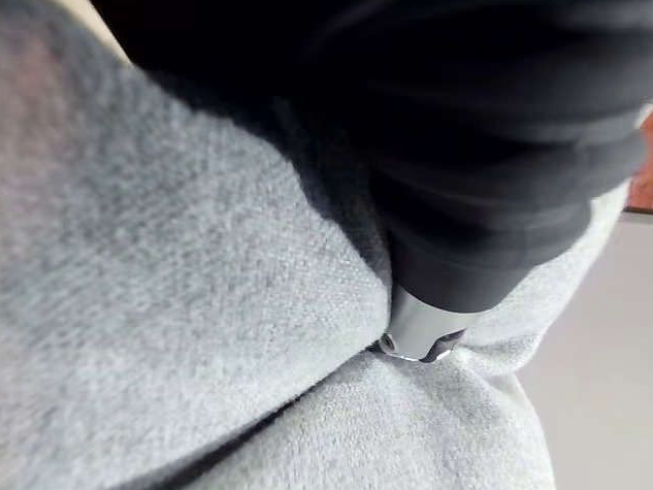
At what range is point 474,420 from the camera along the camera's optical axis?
0.304 ft

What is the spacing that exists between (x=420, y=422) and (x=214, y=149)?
88 millimetres

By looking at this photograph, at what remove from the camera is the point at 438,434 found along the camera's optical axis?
0.286ft

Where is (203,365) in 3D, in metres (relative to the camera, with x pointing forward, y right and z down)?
(0.065, -0.026, 0.025)

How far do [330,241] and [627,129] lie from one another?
57 mm

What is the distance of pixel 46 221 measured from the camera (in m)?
0.050

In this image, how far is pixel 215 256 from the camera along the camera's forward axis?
0.200 ft

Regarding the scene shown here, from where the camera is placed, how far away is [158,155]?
5.4 centimetres

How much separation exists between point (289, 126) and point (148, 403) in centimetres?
6.1

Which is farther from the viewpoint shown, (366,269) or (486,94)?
(366,269)

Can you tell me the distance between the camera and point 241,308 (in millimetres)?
65

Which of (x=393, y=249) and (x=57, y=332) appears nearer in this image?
(x=57, y=332)

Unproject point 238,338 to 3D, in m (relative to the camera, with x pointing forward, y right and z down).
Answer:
(0.067, -0.019, 0.020)

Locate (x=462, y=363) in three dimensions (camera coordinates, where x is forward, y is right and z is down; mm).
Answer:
(103, 46, 40)

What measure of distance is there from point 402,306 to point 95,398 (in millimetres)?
66

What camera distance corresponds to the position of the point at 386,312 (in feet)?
0.259

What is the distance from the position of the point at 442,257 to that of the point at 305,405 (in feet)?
0.162

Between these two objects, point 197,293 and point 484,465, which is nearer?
point 197,293

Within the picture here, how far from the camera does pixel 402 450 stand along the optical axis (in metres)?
0.080

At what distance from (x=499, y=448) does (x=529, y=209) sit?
0.073 metres

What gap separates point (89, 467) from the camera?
0.055 meters
